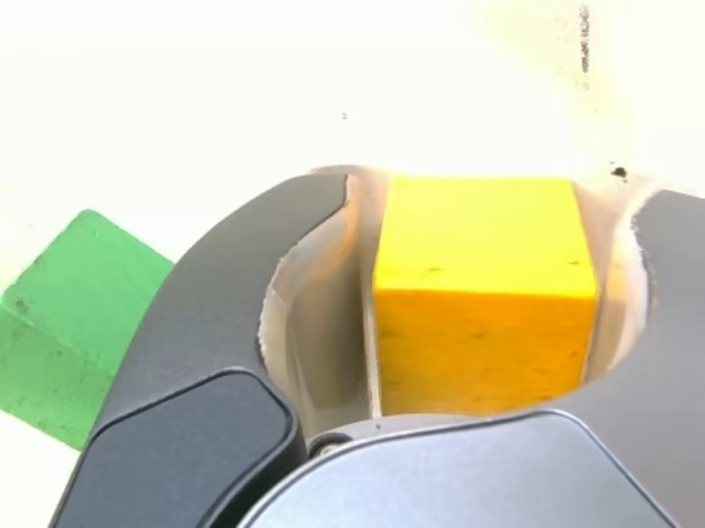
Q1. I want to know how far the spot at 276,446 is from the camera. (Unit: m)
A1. It's roughly 0.066 m from the lens.

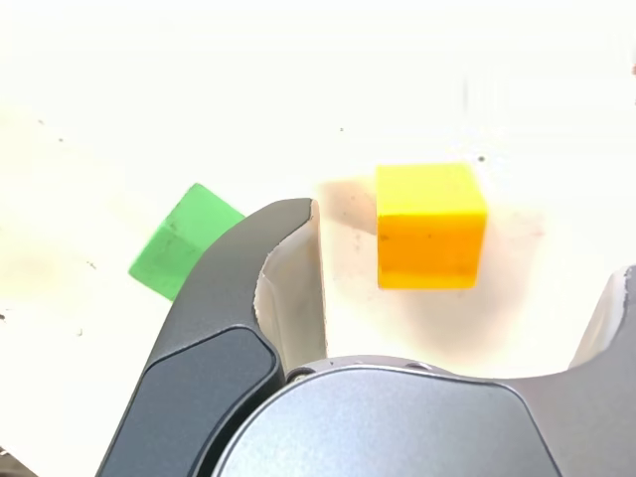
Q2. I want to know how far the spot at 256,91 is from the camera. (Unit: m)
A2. It's roughly 0.166 m from the lens.

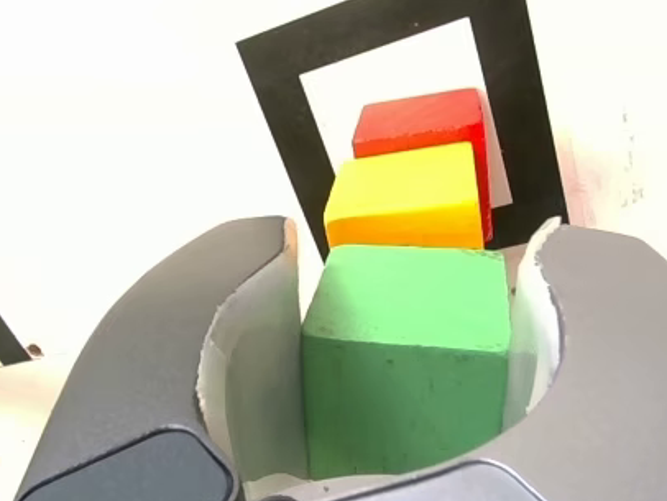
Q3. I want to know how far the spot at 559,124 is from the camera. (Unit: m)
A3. It's roughly 0.231 m from the lens.

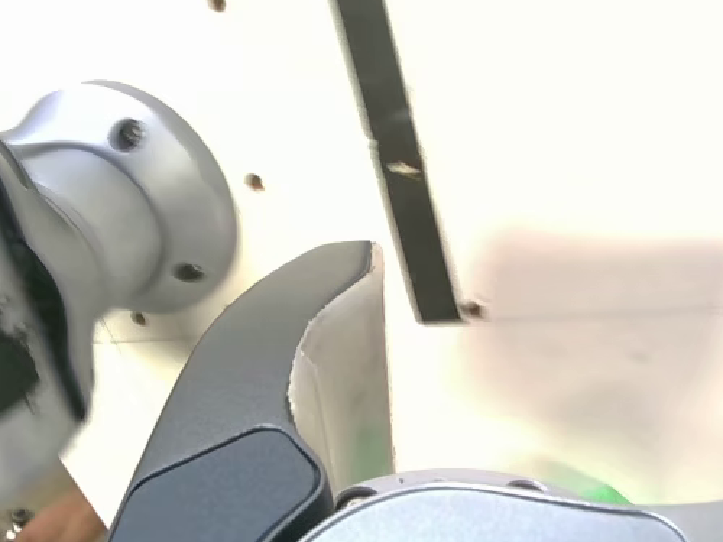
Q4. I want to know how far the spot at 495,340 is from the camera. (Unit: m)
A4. It's roughly 0.235 m from the lens.

